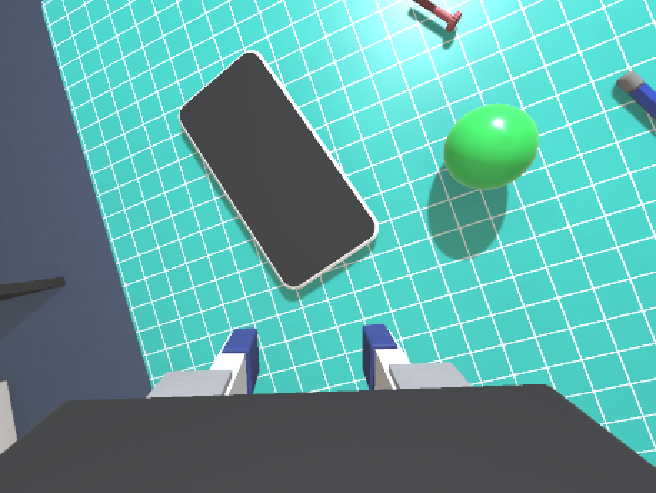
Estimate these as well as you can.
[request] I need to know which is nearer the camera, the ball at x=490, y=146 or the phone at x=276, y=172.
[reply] ball
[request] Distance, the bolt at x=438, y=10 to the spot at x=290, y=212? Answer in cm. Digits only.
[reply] 13.7
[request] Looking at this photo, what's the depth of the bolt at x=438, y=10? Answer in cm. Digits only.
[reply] 15.8
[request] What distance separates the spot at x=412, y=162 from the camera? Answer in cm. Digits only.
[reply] 16.9
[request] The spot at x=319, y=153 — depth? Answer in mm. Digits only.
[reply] 168
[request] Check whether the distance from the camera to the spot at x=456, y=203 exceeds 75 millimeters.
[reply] Yep.
